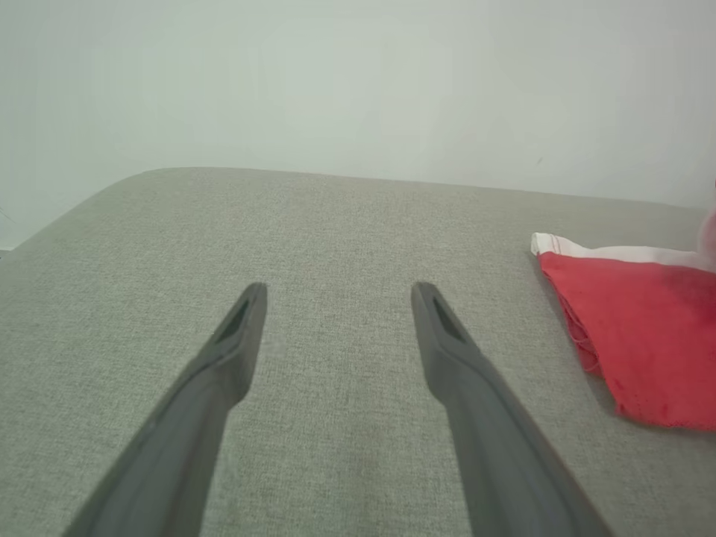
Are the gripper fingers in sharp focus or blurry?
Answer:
Blurry
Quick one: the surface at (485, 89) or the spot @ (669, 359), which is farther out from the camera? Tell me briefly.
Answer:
My answer is the surface at (485, 89).
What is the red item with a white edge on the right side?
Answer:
A piece of fabric
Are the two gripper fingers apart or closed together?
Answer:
Apart
